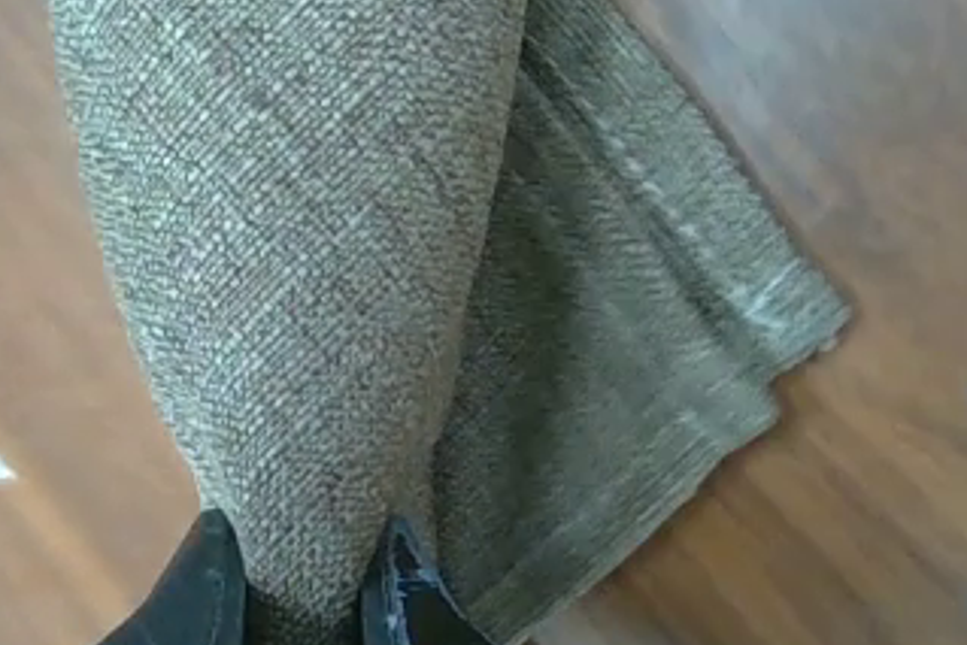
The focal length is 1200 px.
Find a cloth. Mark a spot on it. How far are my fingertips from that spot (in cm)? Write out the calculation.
Where the fingertips would meet: at (310, 538), depth ≈ 14.9 cm
Cloth: at (450, 271), depth ≈ 12.0 cm
Ahead = object depth − fingertip depth = 12.0 − 14.9 = -2.9 cm
Right of the fingertips ≈ 1.4 cm
Down from the fingertips ≈ -3.0 cm
Straight-line distance = √(ahead² + right² + down²) = √((-2.9)² + 1.4² + (-3.0)²) = 4.4 cm
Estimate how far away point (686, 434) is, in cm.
13.6
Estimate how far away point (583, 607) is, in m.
0.154
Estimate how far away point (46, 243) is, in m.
0.189
